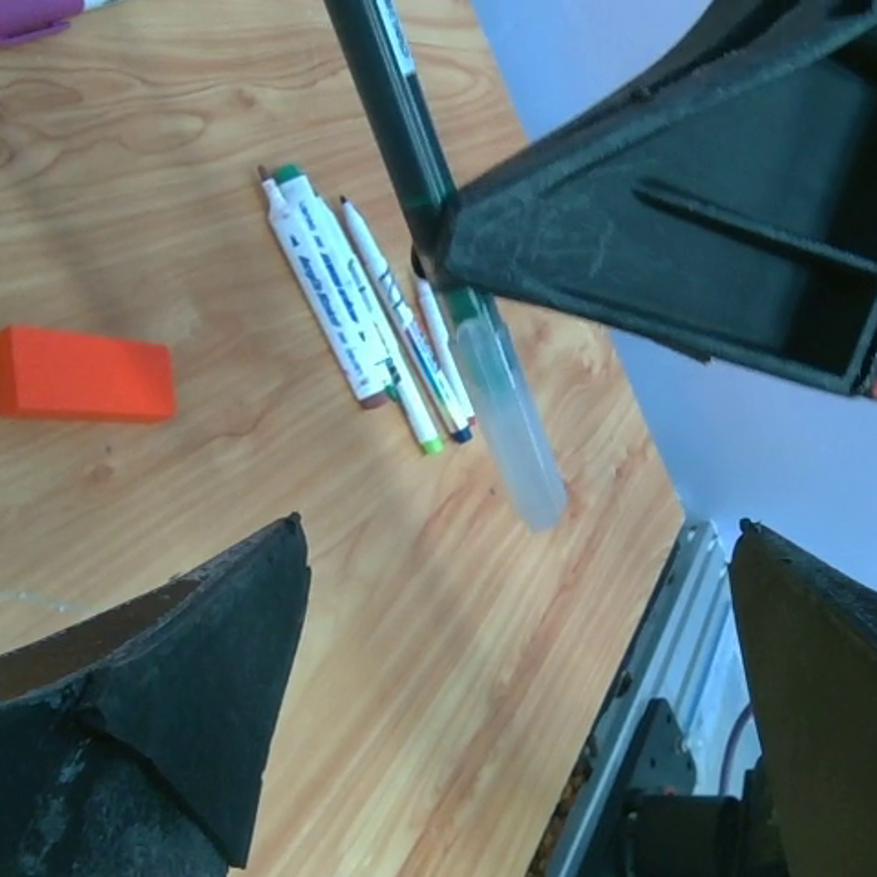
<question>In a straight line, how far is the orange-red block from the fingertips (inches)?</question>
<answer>6.4 inches</answer>
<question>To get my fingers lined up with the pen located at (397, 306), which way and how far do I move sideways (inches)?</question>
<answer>Left: 2.4 inches</answer>
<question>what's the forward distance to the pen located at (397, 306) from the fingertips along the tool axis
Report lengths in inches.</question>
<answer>8.3 inches</answer>
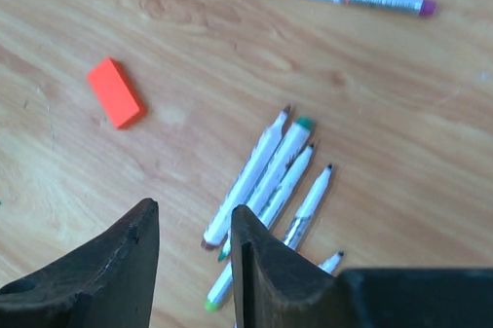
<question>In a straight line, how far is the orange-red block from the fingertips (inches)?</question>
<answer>7.1 inches</answer>
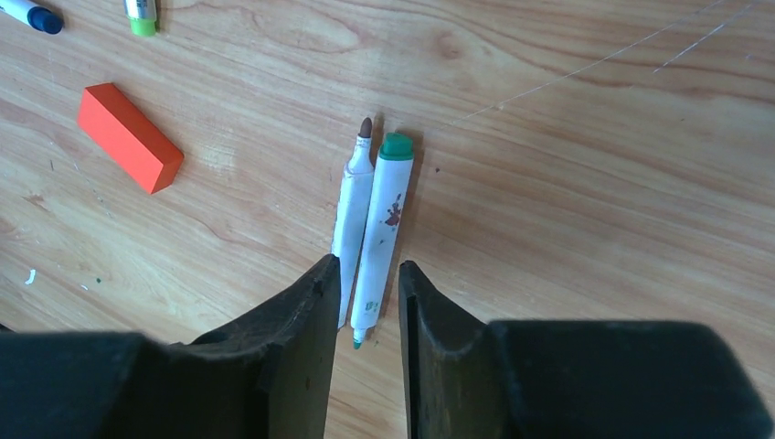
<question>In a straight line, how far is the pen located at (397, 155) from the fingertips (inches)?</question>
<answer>1.7 inches</answer>
